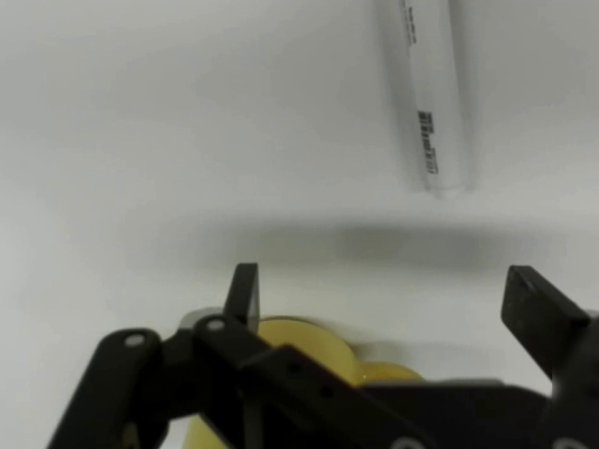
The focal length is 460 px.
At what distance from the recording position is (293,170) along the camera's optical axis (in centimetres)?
19.6

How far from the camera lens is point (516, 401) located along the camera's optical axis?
0.091 m

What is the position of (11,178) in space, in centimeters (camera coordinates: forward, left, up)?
(20.4, 12.9, 2.0)

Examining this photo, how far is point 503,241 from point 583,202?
3.6cm

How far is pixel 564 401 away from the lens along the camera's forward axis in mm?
81

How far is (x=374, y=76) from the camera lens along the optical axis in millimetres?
174

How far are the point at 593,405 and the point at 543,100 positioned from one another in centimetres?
13.0

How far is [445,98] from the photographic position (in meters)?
0.164

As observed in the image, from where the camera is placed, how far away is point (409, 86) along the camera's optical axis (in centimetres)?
17.6

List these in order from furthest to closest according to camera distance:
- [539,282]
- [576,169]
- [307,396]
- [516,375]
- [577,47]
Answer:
1. [516,375]
2. [576,169]
3. [577,47]
4. [539,282]
5. [307,396]

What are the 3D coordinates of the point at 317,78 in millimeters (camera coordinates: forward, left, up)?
(175, -7, 56)

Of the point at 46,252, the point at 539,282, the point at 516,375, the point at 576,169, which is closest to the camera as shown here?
the point at 539,282

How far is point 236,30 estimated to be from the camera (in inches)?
6.62

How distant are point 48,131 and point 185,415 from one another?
0.139m

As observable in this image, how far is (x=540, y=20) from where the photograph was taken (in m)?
0.162

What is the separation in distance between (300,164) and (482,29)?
84 mm

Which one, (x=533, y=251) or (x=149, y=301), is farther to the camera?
(x=149, y=301)

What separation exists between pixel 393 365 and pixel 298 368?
0.564ft

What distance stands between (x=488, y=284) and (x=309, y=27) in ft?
0.474

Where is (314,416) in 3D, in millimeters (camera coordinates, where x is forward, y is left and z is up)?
(79, -3, -33)

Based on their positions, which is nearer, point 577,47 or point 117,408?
point 117,408

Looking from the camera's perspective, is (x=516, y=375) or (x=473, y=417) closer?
(x=473, y=417)

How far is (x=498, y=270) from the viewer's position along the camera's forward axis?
0.217 m
